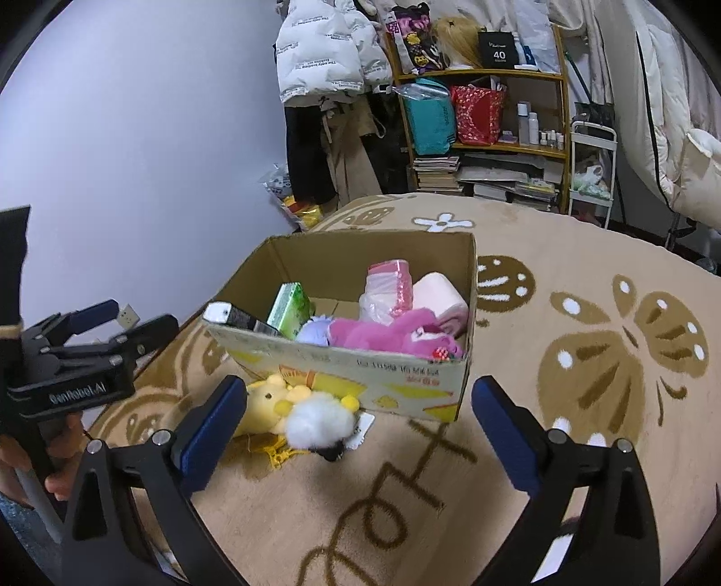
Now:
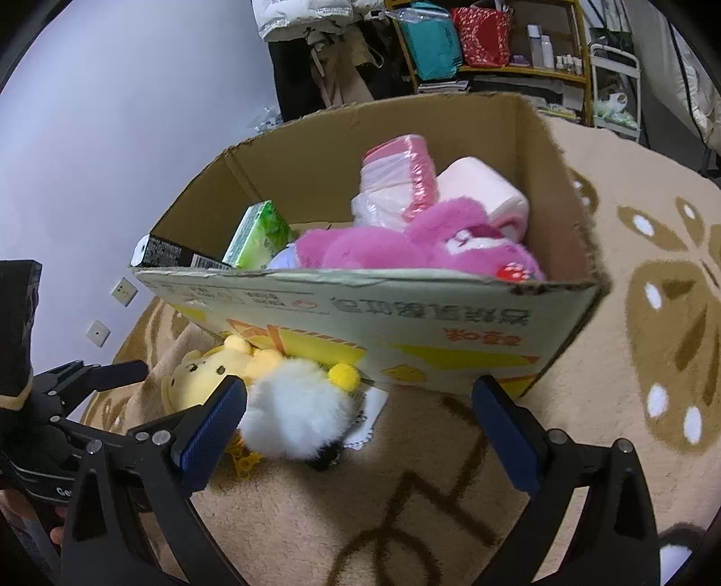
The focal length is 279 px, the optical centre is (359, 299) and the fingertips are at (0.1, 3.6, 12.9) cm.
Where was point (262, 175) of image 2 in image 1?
[294, 261]
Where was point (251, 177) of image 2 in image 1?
[284, 261]
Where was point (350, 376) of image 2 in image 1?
[354, 402]
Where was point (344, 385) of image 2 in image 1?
[351, 407]
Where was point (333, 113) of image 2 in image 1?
[351, 231]
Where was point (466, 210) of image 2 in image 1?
[423, 316]
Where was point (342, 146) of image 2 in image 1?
[354, 254]
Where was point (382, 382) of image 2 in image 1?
[371, 409]
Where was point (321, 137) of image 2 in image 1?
[341, 246]
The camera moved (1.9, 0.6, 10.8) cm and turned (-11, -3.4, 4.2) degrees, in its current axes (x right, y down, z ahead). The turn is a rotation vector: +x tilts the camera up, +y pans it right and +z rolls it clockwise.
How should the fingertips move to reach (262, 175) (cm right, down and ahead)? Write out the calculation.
In image 1: (294, 261)
Lens distortion: too large to triangulate
Depth ≈ 22.5 cm
Right of the camera ≈ -8.8 cm
Down from the camera ≈ -11.3 cm
Offset = (right, down, depth) - fingertips = (-8.8, -11.3, 22.5) - (0.1, 3.6, 12.9) = (-8.9, -14.9, 9.6) cm
Between the fingers? no
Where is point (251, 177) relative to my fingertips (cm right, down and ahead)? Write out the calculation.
In image 1: (284, 261)
Lens distortion: too large to triangulate
Depth ≈ 23.0 cm
Right of the camera ≈ -10.1 cm
Down from the camera ≈ -11.5 cm
Offset = (right, down, depth) - fingertips = (-10.1, -11.5, 23.0) - (0.1, 3.6, 12.9) = (-10.2, -15.1, 10.1) cm
Between the fingers? no
